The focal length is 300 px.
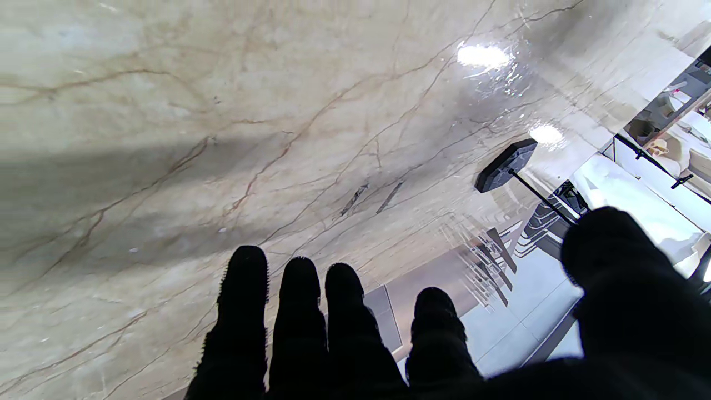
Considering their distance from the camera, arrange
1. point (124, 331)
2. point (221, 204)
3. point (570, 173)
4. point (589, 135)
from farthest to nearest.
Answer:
point (570, 173)
point (589, 135)
point (124, 331)
point (221, 204)

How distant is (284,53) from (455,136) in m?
0.201

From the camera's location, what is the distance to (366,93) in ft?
0.608

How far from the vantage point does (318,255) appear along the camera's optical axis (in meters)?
0.328

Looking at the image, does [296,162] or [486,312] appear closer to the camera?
[296,162]

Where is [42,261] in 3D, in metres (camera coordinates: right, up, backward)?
(-0.157, -0.031, -0.149)

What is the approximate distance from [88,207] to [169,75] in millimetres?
78

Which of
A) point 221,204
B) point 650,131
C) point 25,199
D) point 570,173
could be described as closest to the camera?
point 25,199

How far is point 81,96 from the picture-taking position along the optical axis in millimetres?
108

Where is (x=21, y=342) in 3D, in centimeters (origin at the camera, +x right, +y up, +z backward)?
(-20.6, -8.8, -18.2)

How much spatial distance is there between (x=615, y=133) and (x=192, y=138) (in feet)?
3.096

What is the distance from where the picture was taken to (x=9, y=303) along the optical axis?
15.6cm

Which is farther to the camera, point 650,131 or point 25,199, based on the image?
point 650,131

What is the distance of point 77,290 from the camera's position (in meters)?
0.176

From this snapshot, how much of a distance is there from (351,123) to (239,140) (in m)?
0.072

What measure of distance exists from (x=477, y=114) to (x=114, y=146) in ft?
0.891

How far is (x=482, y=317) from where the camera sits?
2.354 feet

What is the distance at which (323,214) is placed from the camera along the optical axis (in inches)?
10.47

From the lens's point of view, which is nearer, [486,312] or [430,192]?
[430,192]

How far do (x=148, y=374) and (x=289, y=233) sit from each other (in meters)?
0.238

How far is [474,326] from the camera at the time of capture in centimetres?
68.8

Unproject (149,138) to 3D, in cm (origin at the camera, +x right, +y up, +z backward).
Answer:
(-9.1, 2.7, -13.3)

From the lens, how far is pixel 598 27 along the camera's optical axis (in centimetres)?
28.2
